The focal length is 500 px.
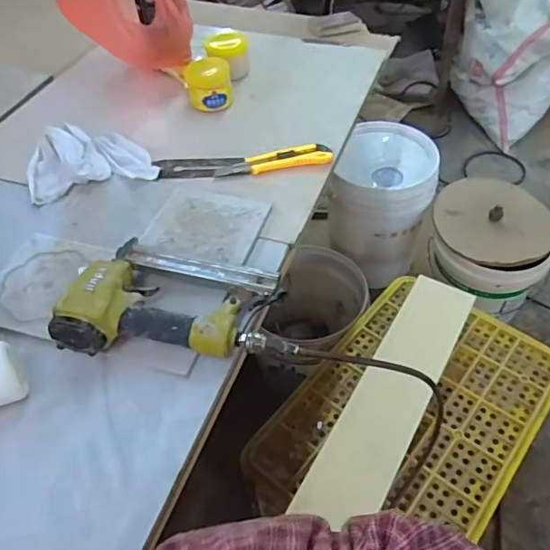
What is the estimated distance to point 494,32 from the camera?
70.02 inches

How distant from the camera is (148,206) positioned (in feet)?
2.48

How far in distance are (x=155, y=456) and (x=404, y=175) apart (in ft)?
3.27

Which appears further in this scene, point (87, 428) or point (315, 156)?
point (315, 156)

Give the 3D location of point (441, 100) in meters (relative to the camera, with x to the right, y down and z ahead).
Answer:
(0.691, -0.718, 2.092)

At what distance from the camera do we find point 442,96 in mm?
2077

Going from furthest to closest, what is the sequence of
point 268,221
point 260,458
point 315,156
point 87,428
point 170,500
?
point 260,458
point 315,156
point 268,221
point 87,428
point 170,500

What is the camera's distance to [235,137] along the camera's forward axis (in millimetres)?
877

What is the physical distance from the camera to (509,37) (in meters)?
1.74

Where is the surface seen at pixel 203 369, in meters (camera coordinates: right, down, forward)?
(-0.080, 0.107, 0.571)

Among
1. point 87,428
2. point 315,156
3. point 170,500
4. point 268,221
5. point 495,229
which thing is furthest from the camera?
point 495,229

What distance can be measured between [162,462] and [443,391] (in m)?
0.65

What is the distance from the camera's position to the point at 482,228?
127.4 centimetres

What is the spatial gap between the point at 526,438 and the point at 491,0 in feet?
5.44

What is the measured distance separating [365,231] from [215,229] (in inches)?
27.04

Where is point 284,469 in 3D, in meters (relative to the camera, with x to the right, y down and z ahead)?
(0.017, 0.348, 0.889)

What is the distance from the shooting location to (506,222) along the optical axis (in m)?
1.26

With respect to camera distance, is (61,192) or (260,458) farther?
(260,458)

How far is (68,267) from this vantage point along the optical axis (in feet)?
2.23

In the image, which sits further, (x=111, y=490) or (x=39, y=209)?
(x=39, y=209)

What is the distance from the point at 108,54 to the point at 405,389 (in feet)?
2.76

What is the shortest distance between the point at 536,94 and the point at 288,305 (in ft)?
4.33

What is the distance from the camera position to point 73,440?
527mm
